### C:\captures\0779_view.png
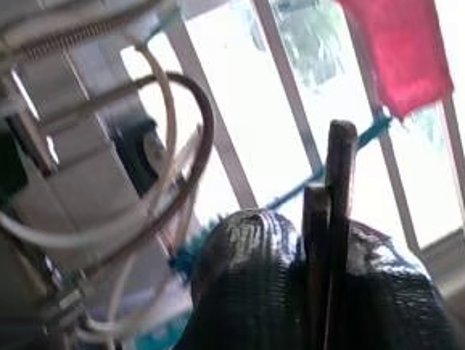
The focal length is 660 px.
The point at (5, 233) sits 25.3 inches from the camera.
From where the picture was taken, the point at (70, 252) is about 28.3 inches away.
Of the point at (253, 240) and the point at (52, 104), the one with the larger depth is the point at (52, 104).
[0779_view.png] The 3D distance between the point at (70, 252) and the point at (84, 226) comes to 1.3 inches.
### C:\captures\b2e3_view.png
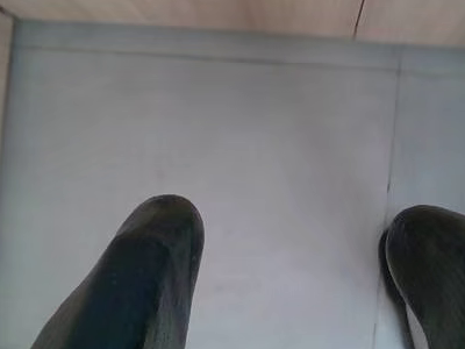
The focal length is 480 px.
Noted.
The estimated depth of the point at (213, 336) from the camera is 26.0 inches.
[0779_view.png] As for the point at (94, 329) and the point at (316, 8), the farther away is the point at (316, 8).
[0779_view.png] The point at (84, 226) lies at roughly 28.6 inches from the camera.
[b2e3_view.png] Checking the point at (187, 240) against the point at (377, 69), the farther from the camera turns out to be the point at (377, 69).
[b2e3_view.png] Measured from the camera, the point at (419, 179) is 24.4 inches away.
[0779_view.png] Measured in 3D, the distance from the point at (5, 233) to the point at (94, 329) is 5.1 inches.
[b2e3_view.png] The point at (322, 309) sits 24.8 inches from the camera.
